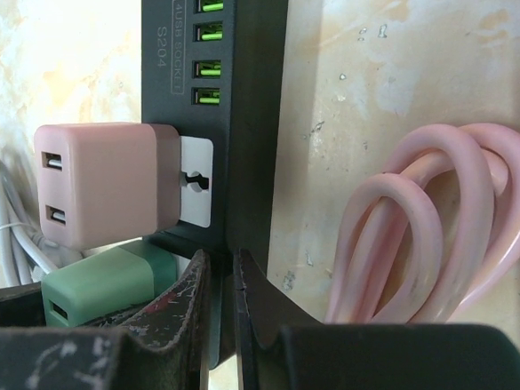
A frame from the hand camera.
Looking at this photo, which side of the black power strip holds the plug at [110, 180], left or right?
Left.
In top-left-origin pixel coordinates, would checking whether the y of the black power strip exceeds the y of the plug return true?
No.
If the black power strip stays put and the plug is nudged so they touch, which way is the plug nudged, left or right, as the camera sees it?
Right.
